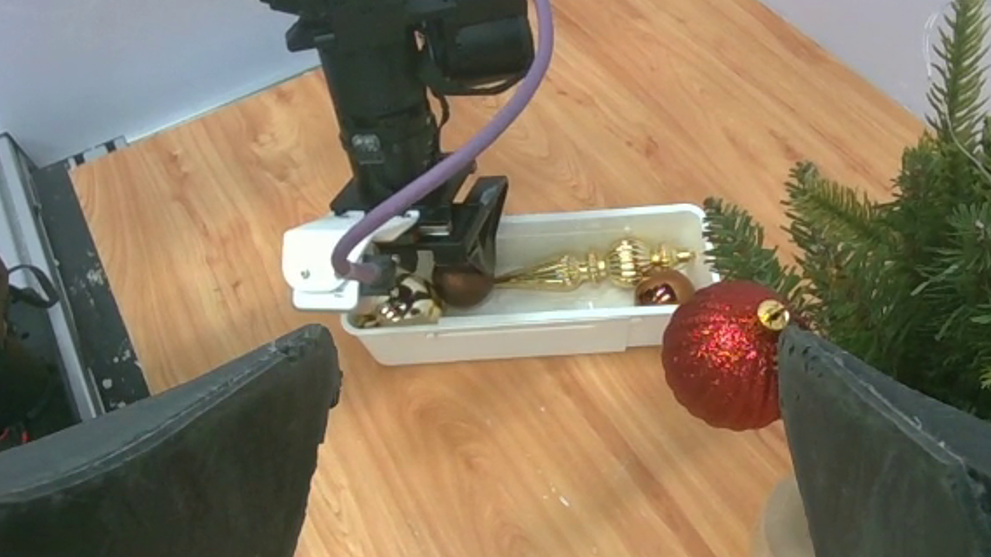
[request] Which would a tape measure from the camera show a smaller reading for, the shiny gold ball at [662, 289] or the red glitter bauble at [720, 345]?
[reply] the red glitter bauble
[request] Which direction, right or left, would you tug the red glitter bauble at [720, 345] to get it nearer the middle of the image?
[reply] left
[request] Is the claim 'the shiny gold ball at [662, 289] is nearer the camera than the red glitter bauble at [720, 345]' true?
[reply] no
[request] If I push the shiny gold ball at [662, 289] from its right side, will it move toward the centre or away from the centre of the photo?
[reply] toward the centre
[request] Suppose you stand behind the camera facing the same way. Which shoulder, left or right, is the shiny gold ball at [662, 289] farther from?
[reply] left
